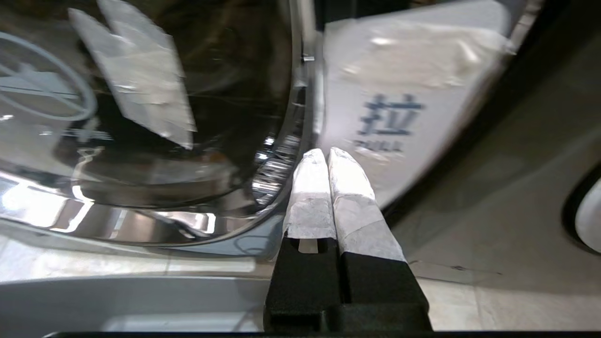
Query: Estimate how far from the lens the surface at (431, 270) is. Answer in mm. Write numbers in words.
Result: Five hundred eighty-five millimetres.
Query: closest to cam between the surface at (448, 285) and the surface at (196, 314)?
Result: The surface at (196, 314).
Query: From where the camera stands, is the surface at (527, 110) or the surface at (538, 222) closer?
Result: The surface at (527, 110).
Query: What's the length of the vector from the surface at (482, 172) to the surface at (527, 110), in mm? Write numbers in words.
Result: Eighty-three millimetres.
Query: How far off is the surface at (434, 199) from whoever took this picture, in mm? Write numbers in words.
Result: Three hundred sixty-nine millimetres.
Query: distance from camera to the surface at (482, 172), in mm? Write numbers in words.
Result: Three hundred two millimetres.
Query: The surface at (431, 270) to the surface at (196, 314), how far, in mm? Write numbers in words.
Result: Four hundred fifty-five millimetres.
